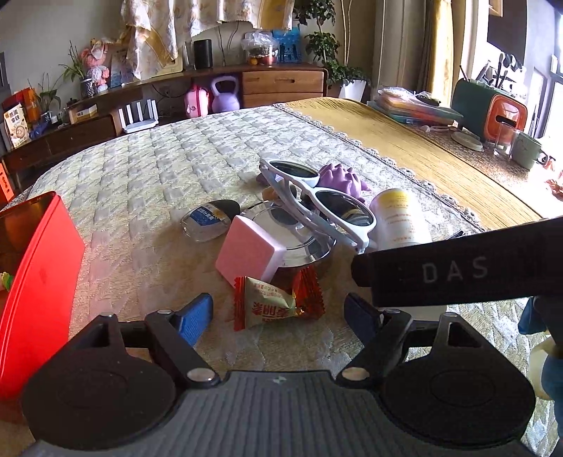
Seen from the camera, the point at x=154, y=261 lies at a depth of 19.3 cm.
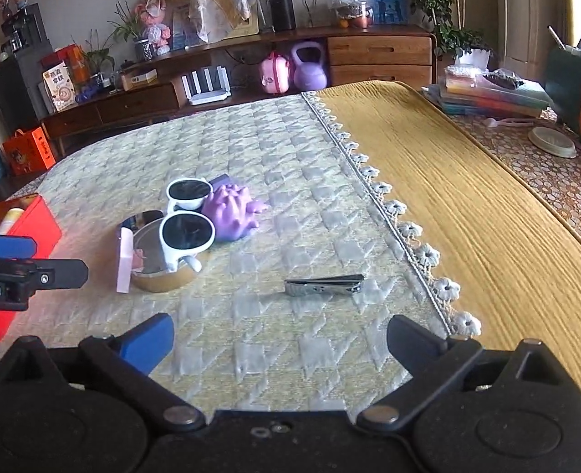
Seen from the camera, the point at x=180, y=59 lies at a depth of 165.7 cm.
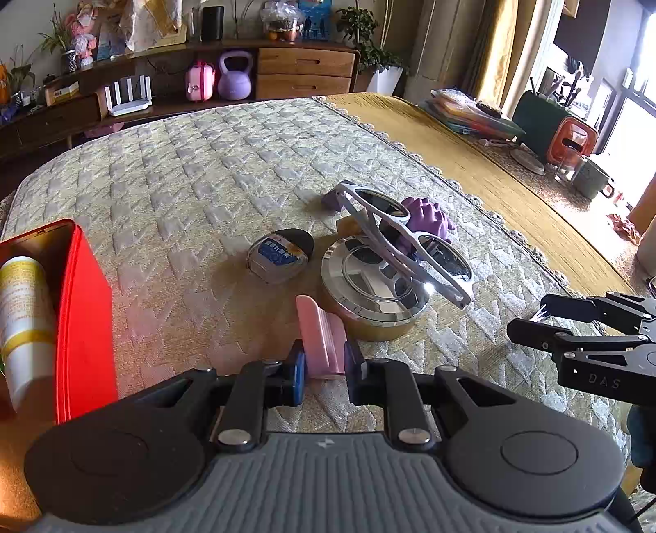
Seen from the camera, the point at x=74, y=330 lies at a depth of 10.7 cm.
